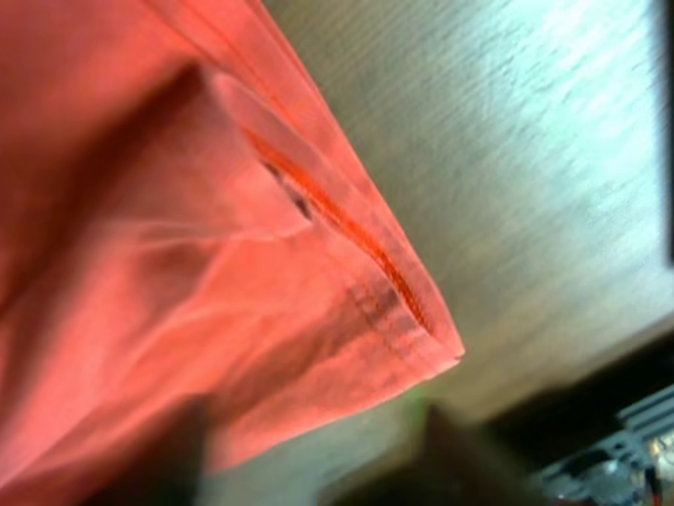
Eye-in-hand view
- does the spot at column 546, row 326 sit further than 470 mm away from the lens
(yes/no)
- No
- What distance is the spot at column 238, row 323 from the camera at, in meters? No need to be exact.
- 0.16 m
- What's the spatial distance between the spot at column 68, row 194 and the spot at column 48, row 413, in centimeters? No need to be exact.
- 9 cm
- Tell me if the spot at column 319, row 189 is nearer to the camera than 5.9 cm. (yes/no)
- No
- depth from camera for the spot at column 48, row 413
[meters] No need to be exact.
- 0.16 m
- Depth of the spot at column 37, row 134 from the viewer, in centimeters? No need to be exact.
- 11 cm
